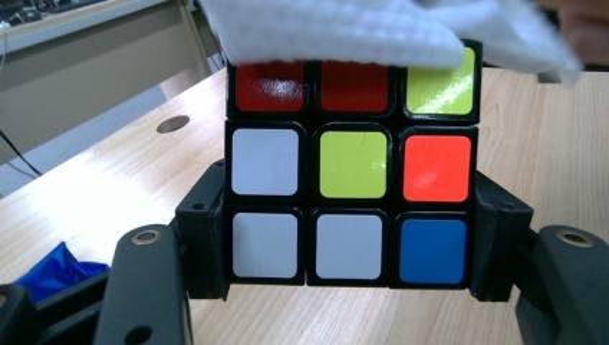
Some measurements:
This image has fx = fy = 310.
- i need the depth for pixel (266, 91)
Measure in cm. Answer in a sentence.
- From the lens, pixel (266, 91) is about 7.7 centimetres away.
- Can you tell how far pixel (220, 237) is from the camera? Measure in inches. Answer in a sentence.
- In camera coordinates, pixel (220, 237) has a depth of 3.1 inches.
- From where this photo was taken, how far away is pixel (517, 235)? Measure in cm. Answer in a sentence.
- Seen from the camera, pixel (517, 235) lies at a depth of 7.2 centimetres.
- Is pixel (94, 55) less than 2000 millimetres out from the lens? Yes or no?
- Yes.
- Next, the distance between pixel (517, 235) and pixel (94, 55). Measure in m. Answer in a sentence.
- The distance of pixel (517, 235) from pixel (94, 55) is about 1.716 metres.
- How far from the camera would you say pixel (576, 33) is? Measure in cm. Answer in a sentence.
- Looking through the camera, pixel (576, 33) is about 11.7 centimetres away.
